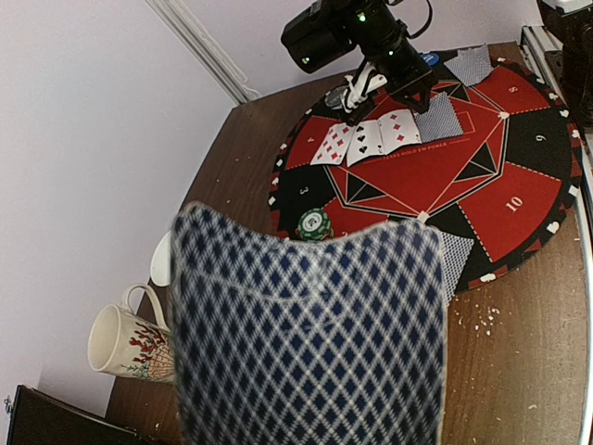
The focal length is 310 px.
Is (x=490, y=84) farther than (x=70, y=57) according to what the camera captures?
No

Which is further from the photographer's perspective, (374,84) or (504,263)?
(374,84)

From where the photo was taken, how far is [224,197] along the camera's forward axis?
0.578 metres

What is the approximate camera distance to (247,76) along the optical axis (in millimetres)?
758

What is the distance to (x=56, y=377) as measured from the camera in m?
0.399

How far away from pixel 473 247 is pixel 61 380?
0.687 m

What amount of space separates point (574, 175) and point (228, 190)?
1.845 ft

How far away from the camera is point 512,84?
372 mm

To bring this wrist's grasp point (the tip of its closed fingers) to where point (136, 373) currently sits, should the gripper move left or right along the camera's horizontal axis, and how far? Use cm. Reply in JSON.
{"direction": "left", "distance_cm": 21.9}

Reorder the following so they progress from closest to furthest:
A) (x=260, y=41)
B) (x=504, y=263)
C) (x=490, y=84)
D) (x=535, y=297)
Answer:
(x=535, y=297) < (x=504, y=263) < (x=490, y=84) < (x=260, y=41)

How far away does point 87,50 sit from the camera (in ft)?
1.484

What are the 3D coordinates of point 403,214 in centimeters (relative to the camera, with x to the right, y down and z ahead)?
(11.9, -2.0, 36.7)

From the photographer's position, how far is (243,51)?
68.3 centimetres

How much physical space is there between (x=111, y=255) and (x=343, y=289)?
60.8cm

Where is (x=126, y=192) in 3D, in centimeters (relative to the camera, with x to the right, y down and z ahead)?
(-36.1, -7.8, 55.4)

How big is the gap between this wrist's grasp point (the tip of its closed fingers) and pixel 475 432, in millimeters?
233

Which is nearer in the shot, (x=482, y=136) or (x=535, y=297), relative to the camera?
(x=535, y=297)

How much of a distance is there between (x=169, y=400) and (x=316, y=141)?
19.23 inches

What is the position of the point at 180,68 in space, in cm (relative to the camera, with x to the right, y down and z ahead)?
(-30.8, -40.0, 65.2)

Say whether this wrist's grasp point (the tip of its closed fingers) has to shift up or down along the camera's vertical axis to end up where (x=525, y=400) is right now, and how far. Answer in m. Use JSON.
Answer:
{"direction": "down", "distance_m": 0.099}

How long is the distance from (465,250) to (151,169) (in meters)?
0.605

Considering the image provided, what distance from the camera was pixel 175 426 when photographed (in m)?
0.369

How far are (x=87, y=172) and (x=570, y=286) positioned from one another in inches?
29.08

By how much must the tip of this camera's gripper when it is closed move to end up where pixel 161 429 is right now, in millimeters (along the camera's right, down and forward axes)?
(-222, 251, 283)

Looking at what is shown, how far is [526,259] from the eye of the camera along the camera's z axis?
0.264 meters

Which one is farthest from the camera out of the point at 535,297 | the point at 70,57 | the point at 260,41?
the point at 260,41

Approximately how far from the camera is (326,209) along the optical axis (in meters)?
0.432
